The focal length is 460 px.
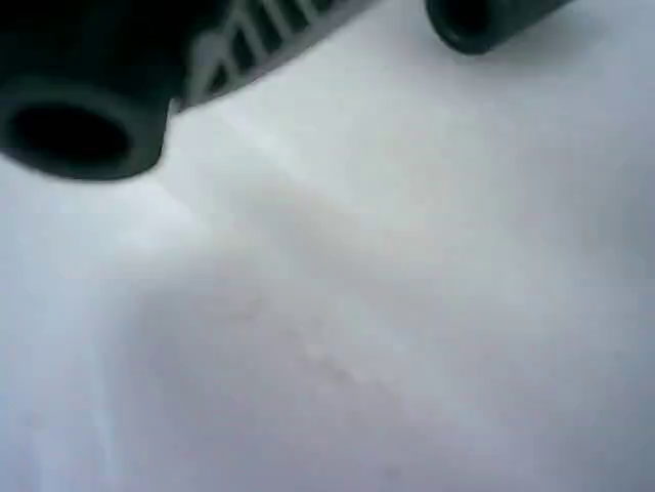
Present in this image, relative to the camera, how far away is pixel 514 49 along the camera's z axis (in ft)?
0.440

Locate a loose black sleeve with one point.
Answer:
[481,21]
